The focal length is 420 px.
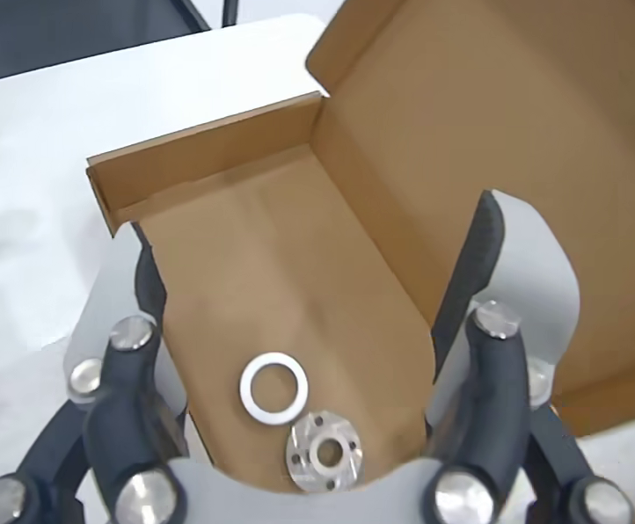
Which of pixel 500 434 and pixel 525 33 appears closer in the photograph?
pixel 500 434

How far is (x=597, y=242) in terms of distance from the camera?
25.4 centimetres

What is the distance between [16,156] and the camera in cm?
34.2

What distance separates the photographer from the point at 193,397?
31.2 cm

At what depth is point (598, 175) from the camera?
0.799 feet

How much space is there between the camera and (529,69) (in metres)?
0.250

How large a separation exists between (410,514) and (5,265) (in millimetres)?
350

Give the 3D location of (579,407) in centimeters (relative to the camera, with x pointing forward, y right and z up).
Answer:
(28.2, 16.9, -9.5)

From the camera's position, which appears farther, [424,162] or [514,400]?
[424,162]

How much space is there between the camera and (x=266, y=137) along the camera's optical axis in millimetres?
368

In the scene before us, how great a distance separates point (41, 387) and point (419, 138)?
0.316m

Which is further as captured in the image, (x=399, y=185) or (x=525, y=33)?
(x=399, y=185)

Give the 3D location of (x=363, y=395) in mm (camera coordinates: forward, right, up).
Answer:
(342, 35, -102)

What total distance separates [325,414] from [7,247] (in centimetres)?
26.6

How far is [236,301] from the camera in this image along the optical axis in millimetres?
342

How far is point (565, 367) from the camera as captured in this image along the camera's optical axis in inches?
11.36

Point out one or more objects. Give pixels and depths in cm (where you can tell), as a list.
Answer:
- flanged metal disc (324,449): 31.6 cm
- flat metal ring (273,389)

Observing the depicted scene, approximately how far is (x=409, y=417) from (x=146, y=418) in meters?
0.302
